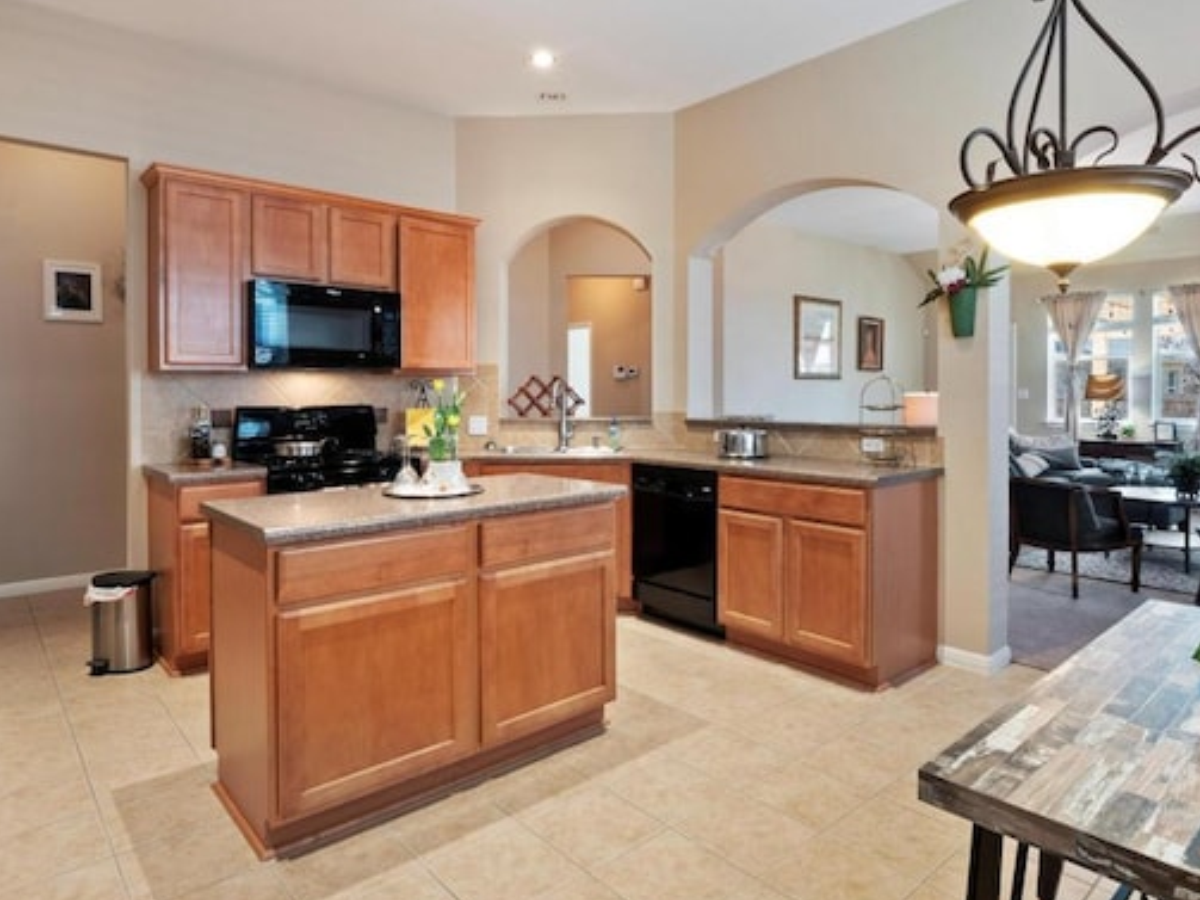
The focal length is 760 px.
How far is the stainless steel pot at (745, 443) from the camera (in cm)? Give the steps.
Edge pixels: (717, 443), (768, 443)
Physical size ≈ 28.6 cm
Size in pixels = 768 − 717 = 51 px
Distance from the camera = focal length × physical size / size in pixels = 760 × 28.6 / 51 = 426.2 cm
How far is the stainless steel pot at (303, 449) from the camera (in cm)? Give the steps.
Edge pixels: (273, 448), (324, 448)
Physical size ≈ 26.8 cm
Size in pixels = 324 − 273 = 51 px
Distance from the camera = focal length × physical size / size in pixels = 760 × 26.8 / 51 = 399.4 cm
